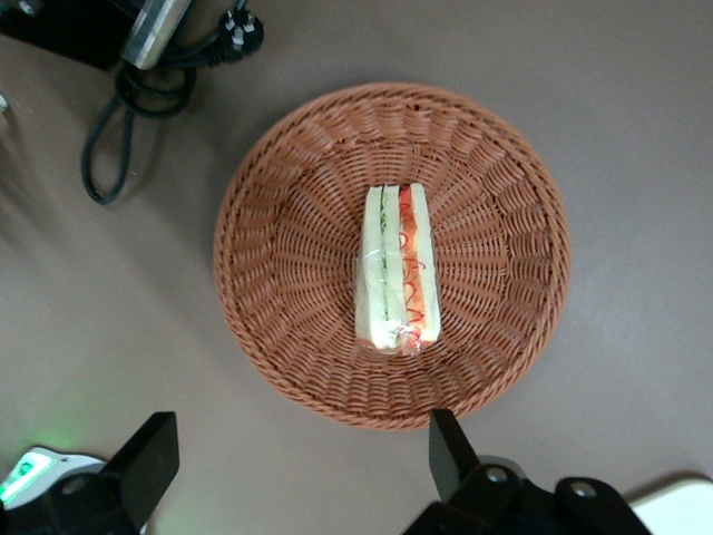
Q: Tell me which of the surface at (54, 359) and the surface at (516, 140) is more distant from the lens.
Options: the surface at (54, 359) | the surface at (516, 140)
A: the surface at (54, 359)
Q: Which one's nearer, the surface at (46, 402) or the surface at (41, 83)?
Options: the surface at (46, 402) | the surface at (41, 83)
A: the surface at (41, 83)
Q: Give the range difference of the surface at (301, 392) relative to the surface at (435, 430).
Options: 6.5 inches | 9.7 inches
A: 9.7 inches
Q: Could you estimate how far the surface at (340, 440) is from the camera?
Options: 31.6 inches | 18.1 inches
A: 18.1 inches
Q: What's the straight distance from the surface at (516, 140) over to the surface at (301, 392)?
Options: 6.9 inches | 10.8 inches
A: 10.8 inches
